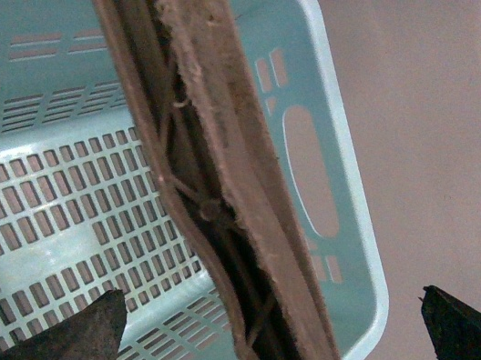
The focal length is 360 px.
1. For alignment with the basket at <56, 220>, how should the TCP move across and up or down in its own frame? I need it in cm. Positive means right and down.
-16, 9
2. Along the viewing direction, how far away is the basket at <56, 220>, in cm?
31
